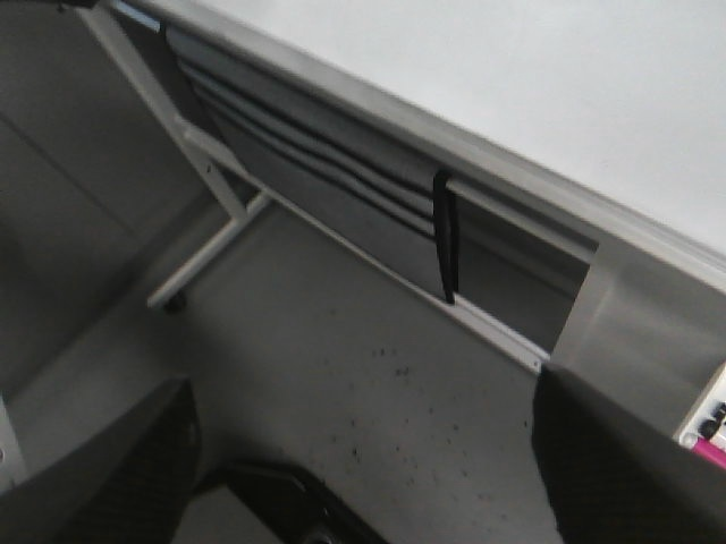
The spot at (625, 84) has a depth from the camera of 28.4 cm.
A straight line from the spot at (297, 432) to the spot at (421, 146) would be 84.5 cm long.
The z-distance from the camera to the spot at (32, 314) is 114.6 cm.
Comparing the spot at (421, 146) and the spot at (526, 438), the smaller distance from the camera belongs to the spot at (421, 146).
Between the spot at (297, 432) and the spot at (397, 163), the more distant from the lens is the spot at (297, 432).
